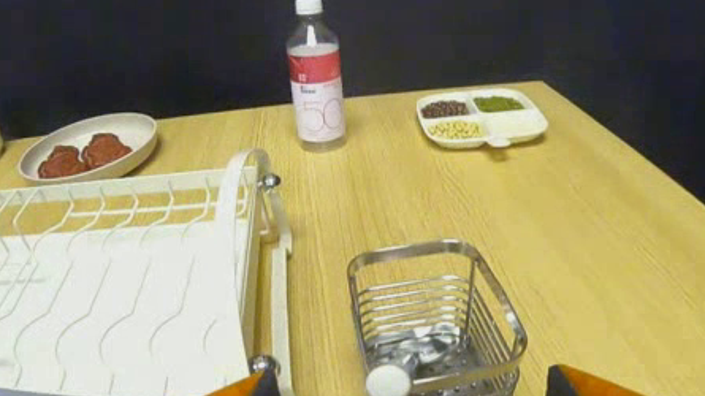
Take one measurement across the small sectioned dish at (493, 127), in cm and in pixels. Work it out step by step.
Actual size ~ 15.1 cm
Edges: (417, 118), (545, 118)
Size in the image = 545 - 417 = 128 px
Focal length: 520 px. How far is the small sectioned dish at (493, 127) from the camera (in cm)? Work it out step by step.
Distance from the camera = focal length * actual size / size in the image = 520 * 15.1 / 128 = 61.3 cm
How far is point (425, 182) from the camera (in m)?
0.511
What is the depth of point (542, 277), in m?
0.373
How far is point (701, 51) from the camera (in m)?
0.815
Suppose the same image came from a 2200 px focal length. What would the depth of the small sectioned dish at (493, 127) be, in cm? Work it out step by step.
Distance from the camera = focal length * actual size / size in the image = 2200 * 15.1 / 128 = 259.5 cm
